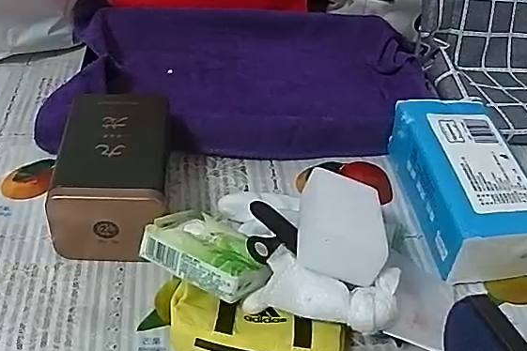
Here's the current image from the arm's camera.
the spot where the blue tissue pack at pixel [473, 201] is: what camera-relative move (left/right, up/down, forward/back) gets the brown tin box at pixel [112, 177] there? right 25.6 cm, then down 1.9 cm, then back 0.3 cm
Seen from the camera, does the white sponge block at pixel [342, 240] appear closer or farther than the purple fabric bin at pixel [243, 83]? closer
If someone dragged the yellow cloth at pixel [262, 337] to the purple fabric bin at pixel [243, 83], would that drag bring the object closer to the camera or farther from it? farther
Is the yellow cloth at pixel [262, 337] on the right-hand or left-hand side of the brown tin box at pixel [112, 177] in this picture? right
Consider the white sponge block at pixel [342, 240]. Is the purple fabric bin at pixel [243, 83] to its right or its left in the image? left
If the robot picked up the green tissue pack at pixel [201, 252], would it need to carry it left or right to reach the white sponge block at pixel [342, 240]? right
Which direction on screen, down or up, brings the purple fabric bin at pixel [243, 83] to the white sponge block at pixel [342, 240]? down
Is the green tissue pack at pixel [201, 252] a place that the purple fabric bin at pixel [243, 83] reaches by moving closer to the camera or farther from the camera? closer
